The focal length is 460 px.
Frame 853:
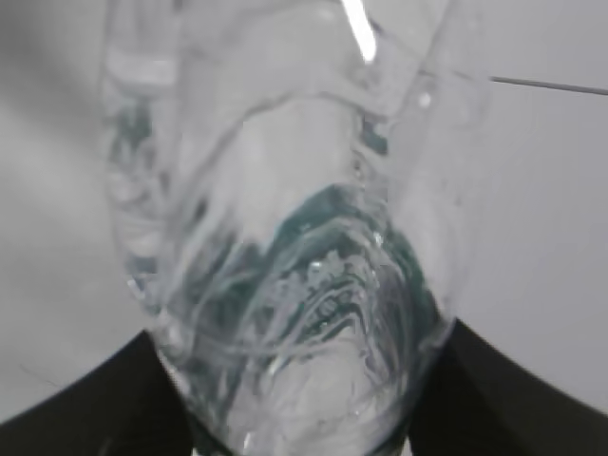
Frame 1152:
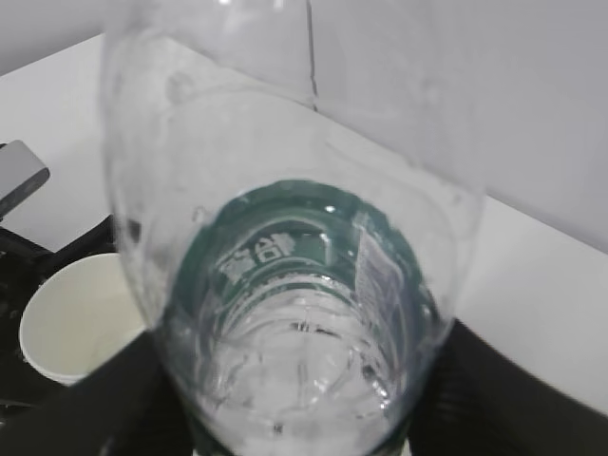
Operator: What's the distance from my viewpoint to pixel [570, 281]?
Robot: Approx. 33.6 cm
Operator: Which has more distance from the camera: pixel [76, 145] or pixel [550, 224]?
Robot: Pixel [76, 145]
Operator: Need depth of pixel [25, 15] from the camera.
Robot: Approx. 64.8 cm
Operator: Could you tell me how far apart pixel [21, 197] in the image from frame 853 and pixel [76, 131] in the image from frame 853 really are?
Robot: Approx. 3.9 cm
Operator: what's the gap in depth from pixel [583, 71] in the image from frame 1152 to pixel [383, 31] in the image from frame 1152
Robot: Approx. 9.8 cm
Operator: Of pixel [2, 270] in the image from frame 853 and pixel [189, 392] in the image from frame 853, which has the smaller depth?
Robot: Pixel [189, 392] in the image from frame 853
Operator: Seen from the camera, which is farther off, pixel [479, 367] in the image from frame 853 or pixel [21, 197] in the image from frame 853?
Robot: Pixel [21, 197] in the image from frame 853
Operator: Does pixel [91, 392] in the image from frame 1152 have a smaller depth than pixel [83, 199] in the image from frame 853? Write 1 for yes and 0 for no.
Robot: 1
